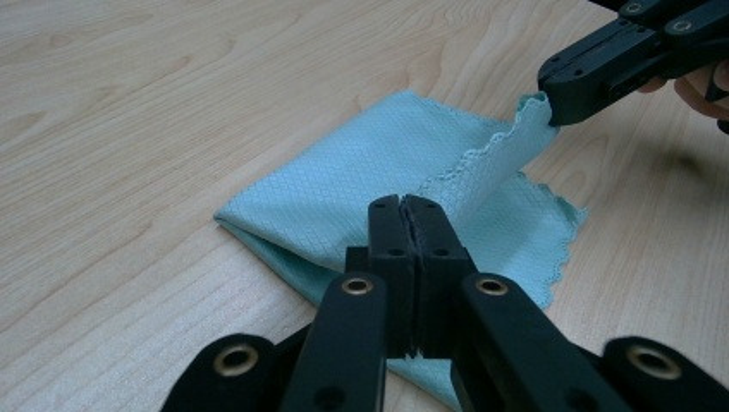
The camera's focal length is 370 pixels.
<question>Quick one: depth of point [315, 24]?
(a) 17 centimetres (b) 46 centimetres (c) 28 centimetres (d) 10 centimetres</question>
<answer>(c) 28 centimetres</answer>
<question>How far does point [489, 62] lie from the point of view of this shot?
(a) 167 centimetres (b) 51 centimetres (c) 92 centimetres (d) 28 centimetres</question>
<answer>(d) 28 centimetres</answer>
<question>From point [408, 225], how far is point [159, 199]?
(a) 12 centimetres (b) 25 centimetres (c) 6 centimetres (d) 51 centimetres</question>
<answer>(a) 12 centimetres</answer>
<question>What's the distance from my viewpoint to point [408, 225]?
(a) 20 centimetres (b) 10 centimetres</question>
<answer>(b) 10 centimetres</answer>
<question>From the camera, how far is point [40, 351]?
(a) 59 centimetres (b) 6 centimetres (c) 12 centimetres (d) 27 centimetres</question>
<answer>(c) 12 centimetres</answer>
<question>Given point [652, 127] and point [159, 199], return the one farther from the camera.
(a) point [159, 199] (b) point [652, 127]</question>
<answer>(b) point [652, 127]</answer>
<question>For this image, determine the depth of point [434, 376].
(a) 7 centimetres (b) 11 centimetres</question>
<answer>(b) 11 centimetres</answer>
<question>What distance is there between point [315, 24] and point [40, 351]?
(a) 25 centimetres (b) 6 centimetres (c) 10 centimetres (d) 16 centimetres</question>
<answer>(a) 25 centimetres</answer>
